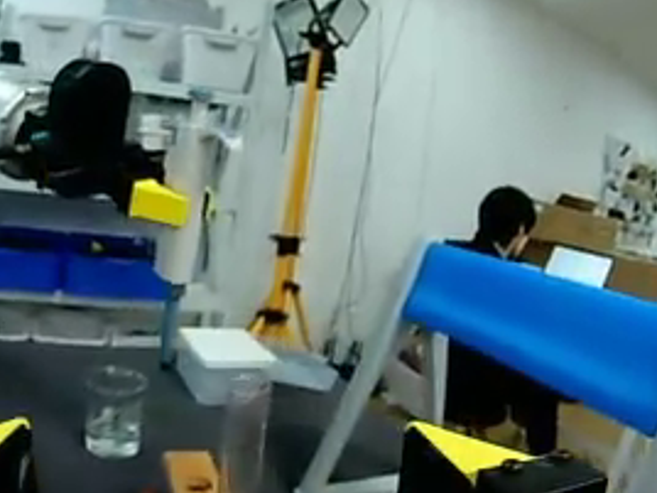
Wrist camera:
Say the depth of the spot at pixel 67,428. Use centimetres.
=> 50 centimeters.
Say the depth of the spot at pixel 565,67. Use centimetres.
=> 361 centimeters.
Say the depth of the spot at pixel 278,55. Use centimetres.
=> 254 centimeters.
